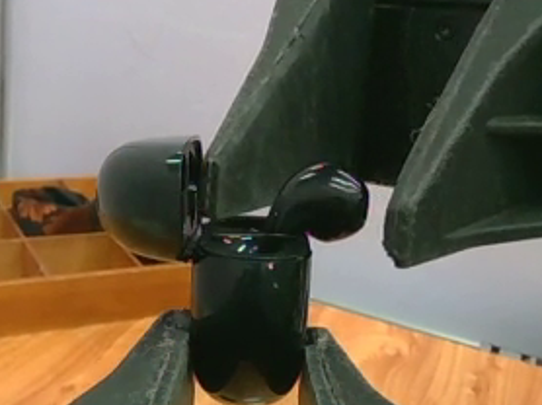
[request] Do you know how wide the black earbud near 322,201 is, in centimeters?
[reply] About 1.6 cm across.
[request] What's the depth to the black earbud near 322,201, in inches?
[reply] Its depth is about 5.4 in.
